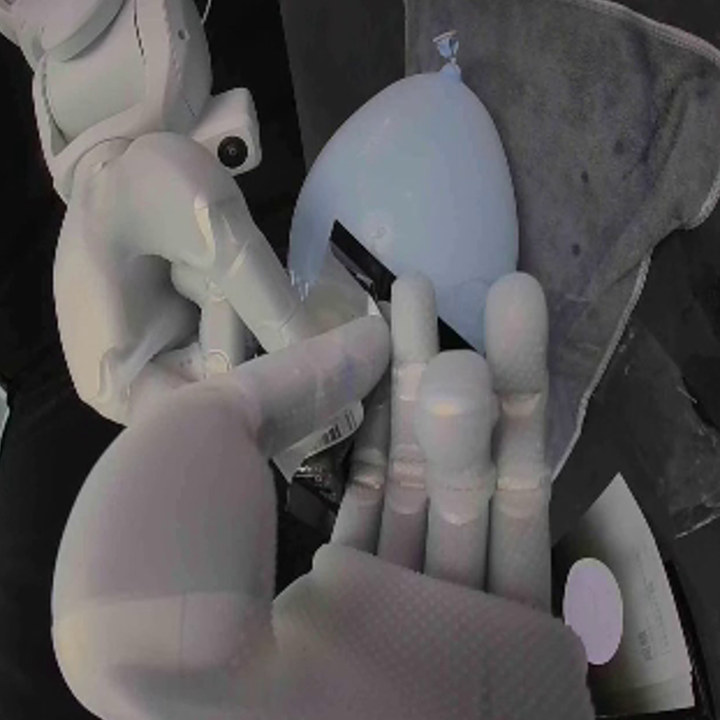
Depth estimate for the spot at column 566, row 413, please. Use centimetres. 24.0 centimetres
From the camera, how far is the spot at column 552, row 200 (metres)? 0.201 metres
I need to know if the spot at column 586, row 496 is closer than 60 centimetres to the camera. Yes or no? yes
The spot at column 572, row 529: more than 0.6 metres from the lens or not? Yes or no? no
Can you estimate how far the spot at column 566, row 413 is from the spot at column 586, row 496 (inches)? 2.8 inches
